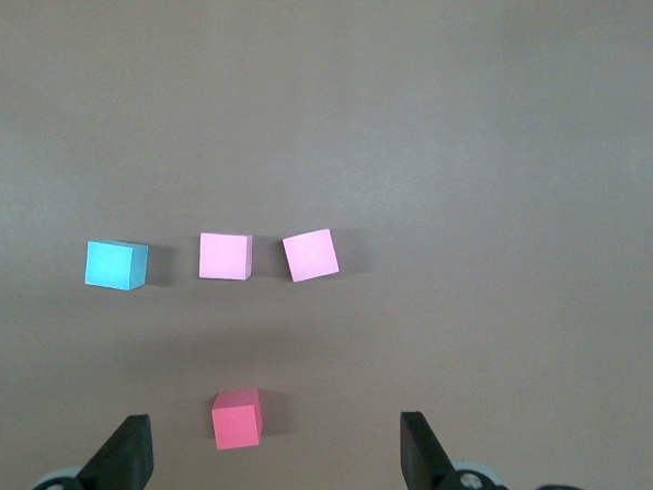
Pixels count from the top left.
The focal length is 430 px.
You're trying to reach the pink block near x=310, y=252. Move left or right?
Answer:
Right.
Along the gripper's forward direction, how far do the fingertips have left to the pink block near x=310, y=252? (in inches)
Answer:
16 inches.
